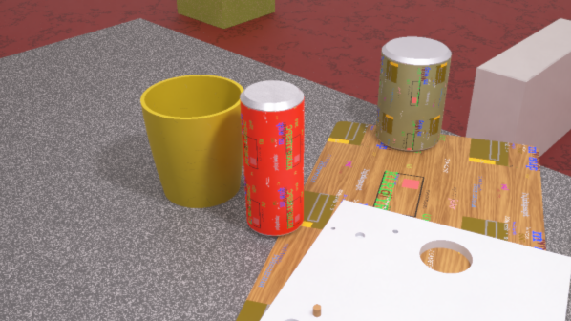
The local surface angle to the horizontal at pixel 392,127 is 90 deg.
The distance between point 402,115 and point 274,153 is 208 mm.
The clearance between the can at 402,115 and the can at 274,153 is 156 mm.
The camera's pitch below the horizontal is 31 deg.
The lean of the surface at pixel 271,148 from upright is 0 deg.
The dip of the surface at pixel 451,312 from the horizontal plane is 0 deg.
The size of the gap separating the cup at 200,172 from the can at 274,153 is 23 mm.
